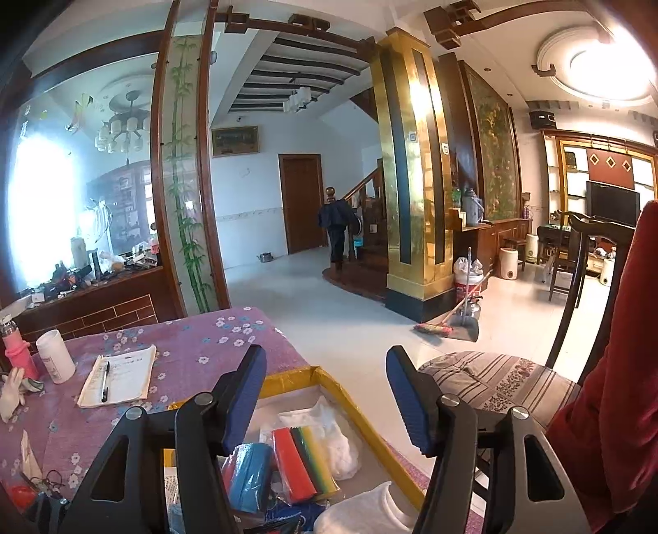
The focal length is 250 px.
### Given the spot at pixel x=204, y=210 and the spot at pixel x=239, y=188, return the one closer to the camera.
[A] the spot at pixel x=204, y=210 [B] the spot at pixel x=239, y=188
[A]

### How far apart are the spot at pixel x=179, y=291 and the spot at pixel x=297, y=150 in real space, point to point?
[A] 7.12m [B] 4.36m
[B]

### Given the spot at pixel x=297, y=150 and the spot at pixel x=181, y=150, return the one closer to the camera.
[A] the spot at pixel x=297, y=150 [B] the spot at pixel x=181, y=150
[B]

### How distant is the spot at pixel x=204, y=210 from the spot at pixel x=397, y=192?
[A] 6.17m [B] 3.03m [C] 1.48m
[C]

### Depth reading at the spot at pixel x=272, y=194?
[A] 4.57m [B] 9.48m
[A]

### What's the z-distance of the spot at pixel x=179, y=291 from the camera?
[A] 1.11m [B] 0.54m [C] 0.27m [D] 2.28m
[A]

